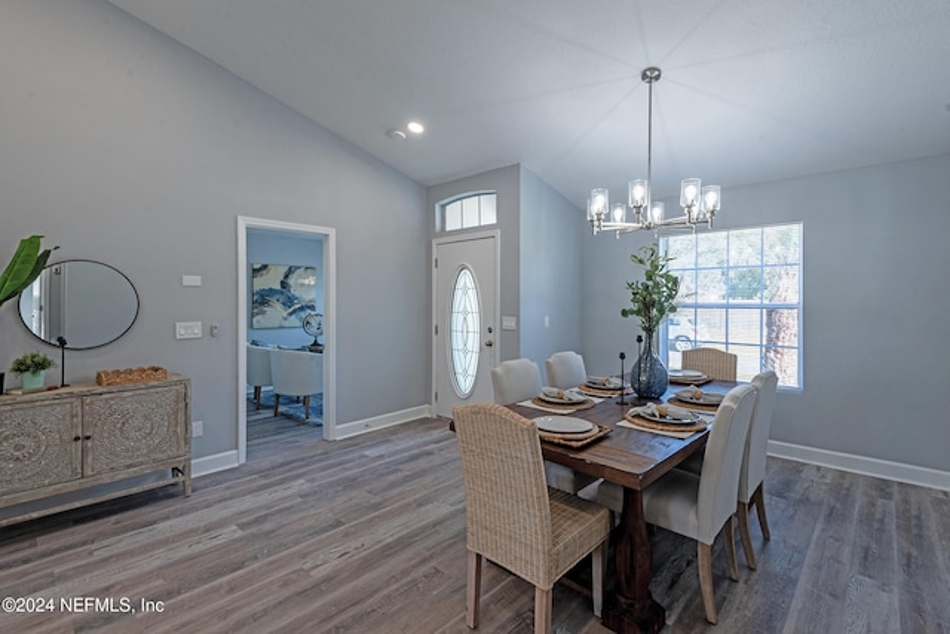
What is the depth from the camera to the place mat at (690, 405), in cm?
260.4
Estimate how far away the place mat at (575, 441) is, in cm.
198.3
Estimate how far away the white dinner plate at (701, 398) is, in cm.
266.7
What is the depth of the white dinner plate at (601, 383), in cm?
311.8
